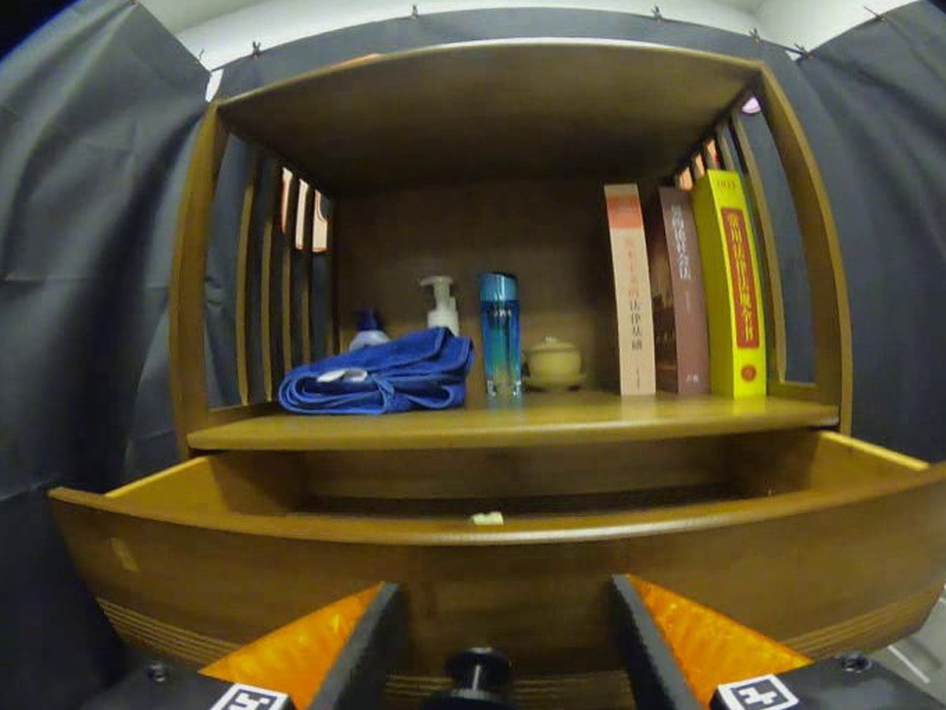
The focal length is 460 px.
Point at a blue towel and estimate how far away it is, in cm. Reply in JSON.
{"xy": [403, 375], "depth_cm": 43.9}
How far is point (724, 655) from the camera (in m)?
0.09
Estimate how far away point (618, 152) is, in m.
0.53
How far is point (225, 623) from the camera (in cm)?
17.0
